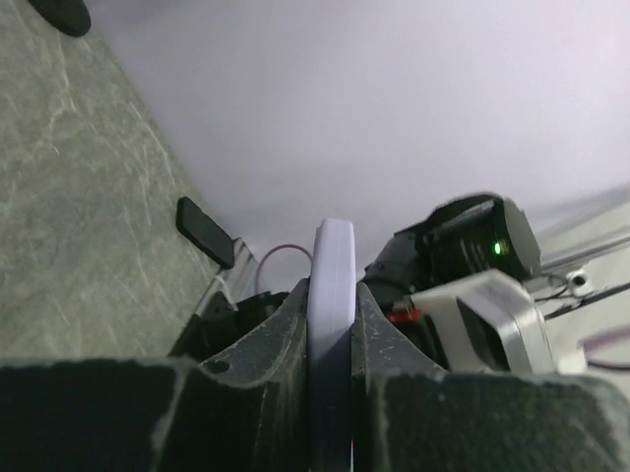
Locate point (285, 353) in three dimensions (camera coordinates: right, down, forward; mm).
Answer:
(-5, 23, 84)

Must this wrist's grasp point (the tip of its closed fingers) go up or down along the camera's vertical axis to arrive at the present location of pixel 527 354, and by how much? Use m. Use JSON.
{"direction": "down", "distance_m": 0.035}

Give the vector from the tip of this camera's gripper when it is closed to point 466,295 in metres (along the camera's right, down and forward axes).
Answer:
(0.069, 0.012, 0.060)

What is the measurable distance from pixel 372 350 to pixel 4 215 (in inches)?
18.74

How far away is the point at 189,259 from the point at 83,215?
0.20 metres

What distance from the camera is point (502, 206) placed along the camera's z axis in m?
0.26

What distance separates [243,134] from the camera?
80.8 centimetres

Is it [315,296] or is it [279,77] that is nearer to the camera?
[315,296]

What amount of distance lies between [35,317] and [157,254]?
0.22 metres

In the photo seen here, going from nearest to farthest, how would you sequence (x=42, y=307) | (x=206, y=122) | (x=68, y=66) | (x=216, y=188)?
(x=42, y=307) → (x=68, y=66) → (x=206, y=122) → (x=216, y=188)

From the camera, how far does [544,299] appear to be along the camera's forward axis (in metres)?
0.73

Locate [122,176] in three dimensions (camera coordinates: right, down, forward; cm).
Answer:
(-27.2, -8.5, 63.2)

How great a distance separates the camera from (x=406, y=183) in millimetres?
839

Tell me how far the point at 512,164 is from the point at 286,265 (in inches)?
20.23

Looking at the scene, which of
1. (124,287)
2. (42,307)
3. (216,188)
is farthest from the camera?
(216,188)

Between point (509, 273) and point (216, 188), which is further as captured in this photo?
point (216, 188)

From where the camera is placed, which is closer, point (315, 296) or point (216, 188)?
point (315, 296)

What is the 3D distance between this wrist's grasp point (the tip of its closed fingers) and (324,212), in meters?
0.72

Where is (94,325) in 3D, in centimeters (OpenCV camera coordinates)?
(-23.9, 9.9, 48.5)

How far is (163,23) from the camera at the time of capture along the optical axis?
0.74 meters

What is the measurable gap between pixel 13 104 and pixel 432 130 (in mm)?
633

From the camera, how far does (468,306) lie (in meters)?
0.20

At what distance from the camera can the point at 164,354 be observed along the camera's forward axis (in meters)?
0.57

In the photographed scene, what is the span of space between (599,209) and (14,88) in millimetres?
1059

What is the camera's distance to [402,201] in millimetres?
856

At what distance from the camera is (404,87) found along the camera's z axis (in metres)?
0.76

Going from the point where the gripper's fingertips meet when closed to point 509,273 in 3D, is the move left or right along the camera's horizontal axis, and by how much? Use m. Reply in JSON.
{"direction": "right", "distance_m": 0.112}
